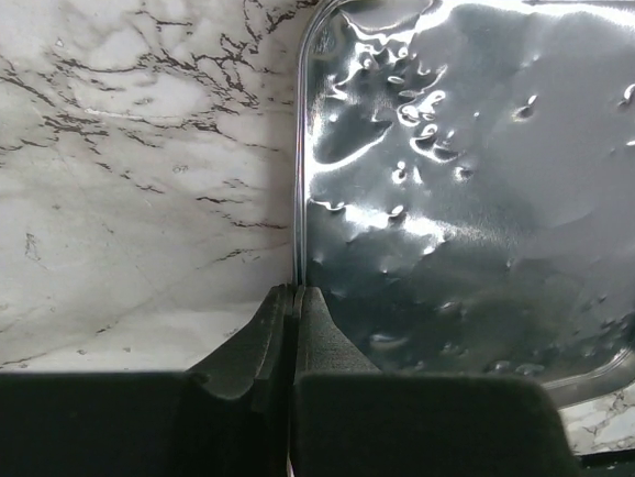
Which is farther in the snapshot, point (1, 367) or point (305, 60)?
point (1, 367)

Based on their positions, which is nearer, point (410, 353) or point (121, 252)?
point (121, 252)

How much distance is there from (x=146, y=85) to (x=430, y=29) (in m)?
0.079

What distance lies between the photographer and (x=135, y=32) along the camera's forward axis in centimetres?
10.5

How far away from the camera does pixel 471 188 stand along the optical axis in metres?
0.150

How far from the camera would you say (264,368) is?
7.8 cm

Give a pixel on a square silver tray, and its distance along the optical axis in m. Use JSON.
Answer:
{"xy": [478, 192], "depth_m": 0.151}

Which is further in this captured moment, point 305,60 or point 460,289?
point 460,289

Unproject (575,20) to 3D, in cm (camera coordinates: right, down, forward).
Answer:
(7.7, -6.5, 12.8)

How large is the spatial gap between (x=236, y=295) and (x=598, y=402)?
0.754 feet

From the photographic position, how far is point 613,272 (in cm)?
18.8

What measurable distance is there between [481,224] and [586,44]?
6.5 cm

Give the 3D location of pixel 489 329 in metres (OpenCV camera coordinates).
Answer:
(0.075, 0.040, 0.187)

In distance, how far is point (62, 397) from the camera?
32 mm

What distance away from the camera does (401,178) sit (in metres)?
0.142

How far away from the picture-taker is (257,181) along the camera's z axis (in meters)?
0.132

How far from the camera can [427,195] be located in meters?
0.147

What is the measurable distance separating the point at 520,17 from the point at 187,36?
0.094 metres
